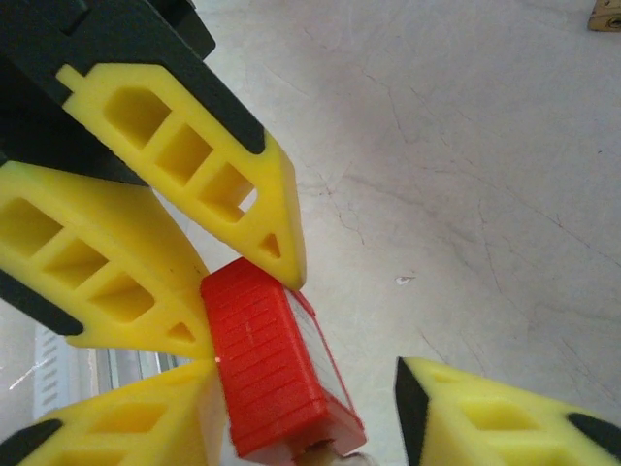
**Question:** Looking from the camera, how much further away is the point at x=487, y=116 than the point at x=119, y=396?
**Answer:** 19.0 cm

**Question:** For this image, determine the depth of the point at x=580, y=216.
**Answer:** 21.2 cm

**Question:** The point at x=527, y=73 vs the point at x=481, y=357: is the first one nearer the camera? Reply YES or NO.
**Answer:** NO

